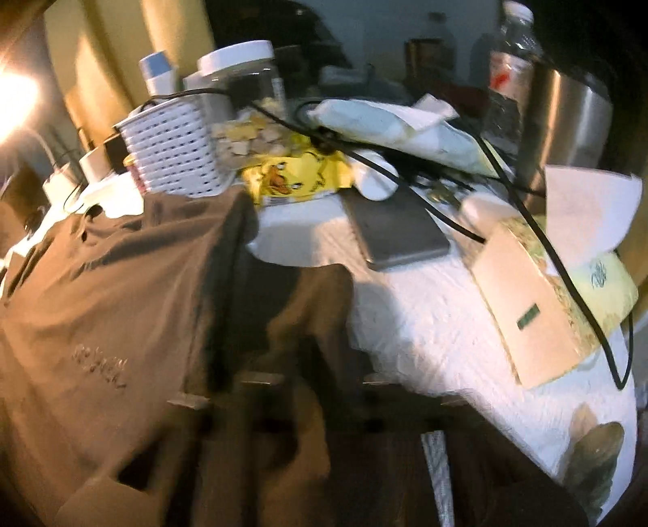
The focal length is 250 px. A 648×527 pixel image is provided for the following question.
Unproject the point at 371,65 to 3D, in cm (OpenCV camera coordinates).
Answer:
(9.9, -39.1, 37.0)

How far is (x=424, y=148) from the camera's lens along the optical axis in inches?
6.38

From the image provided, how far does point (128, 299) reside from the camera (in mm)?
145

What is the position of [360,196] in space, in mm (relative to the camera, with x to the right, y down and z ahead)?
(33, -55, 197)

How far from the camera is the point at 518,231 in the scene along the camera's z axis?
10.1 centimetres

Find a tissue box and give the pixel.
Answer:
(539,292)

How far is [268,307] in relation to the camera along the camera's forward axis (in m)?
0.139

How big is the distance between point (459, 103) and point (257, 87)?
0.421 meters

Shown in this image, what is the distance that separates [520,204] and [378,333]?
10.5 centimetres

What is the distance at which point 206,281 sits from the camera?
13.6 centimetres

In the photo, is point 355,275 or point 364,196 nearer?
point 355,275

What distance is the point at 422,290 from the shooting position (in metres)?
0.144

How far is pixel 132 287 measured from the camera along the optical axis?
0.151 m

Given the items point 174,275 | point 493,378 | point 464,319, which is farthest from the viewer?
point 174,275

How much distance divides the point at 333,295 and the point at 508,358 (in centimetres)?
11.0

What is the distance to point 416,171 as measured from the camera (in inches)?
7.97

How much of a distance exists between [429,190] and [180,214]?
0.225 metres

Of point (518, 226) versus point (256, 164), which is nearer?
point (518, 226)
